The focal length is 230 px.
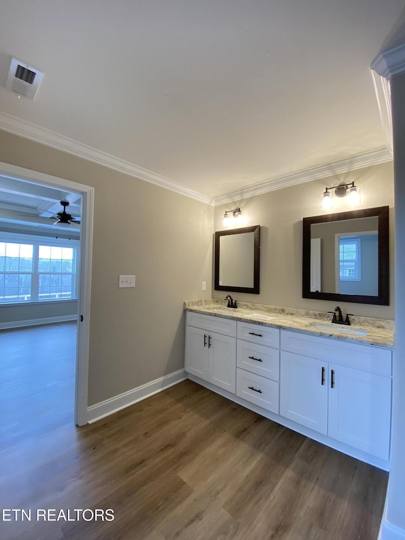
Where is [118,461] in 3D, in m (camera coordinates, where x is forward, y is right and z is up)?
(1.69, -0.61, -1.39)

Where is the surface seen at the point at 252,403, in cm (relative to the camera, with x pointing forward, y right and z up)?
(231, 50, -133)

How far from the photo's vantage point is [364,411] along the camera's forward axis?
164cm

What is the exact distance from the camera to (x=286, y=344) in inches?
80.4

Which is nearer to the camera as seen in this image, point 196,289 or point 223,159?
point 223,159

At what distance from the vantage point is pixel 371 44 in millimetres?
1120

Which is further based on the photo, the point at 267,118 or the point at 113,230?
the point at 113,230

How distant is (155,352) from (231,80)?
8.36ft

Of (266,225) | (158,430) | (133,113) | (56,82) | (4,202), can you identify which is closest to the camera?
(56,82)

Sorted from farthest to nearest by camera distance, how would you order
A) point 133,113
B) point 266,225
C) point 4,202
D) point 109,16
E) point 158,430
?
point 4,202 → point 266,225 → point 158,430 → point 133,113 → point 109,16

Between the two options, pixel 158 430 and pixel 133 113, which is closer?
pixel 133 113

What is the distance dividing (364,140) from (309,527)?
8.66ft

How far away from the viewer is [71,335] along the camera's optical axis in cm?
514

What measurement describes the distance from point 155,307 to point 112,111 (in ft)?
6.12

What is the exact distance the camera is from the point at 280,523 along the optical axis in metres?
1.28

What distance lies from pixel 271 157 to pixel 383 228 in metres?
1.18

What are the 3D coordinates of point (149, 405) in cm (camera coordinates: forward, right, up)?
(240, -55, -140)

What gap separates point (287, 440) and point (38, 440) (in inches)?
80.2

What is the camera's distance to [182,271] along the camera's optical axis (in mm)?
2979

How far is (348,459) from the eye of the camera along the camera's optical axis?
1.74 m

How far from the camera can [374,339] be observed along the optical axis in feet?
5.39

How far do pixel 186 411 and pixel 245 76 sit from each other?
8.94 feet

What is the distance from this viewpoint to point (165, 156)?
2.21 metres
